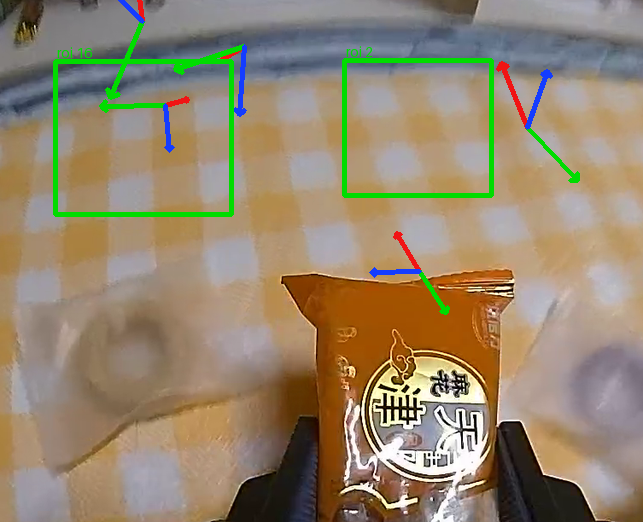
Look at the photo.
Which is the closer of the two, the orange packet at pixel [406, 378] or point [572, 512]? Point [572, 512].
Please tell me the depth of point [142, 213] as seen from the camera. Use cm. 16.9 cm.
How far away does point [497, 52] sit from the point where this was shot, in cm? 24.3 cm.
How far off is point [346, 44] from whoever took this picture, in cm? 23.4 cm.
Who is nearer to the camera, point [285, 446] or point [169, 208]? Point [285, 446].
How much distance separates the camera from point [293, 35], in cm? 23.8 cm.
